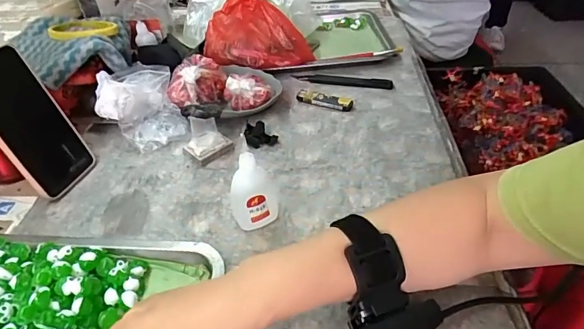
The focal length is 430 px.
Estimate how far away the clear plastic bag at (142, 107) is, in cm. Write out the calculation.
Opposite edges: (94, 108), (180, 108)
Real span ≈ 11.2 cm
Span in pixels = 180 − 94 = 86 px
Depth = focal length × real span ÷ span in pixels = 430 × 11.2 ÷ 86 = 56.0 cm
